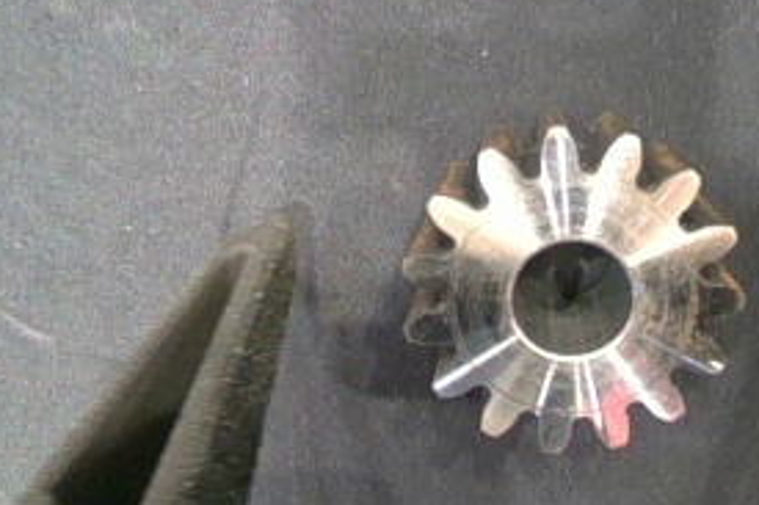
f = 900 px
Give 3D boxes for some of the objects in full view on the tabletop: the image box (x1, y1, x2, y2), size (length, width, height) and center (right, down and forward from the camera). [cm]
1. silver metal gear: [403, 116, 742, 453], [4.0, 3.9, 2.5], [2.6, 0.2, 12.0] cm

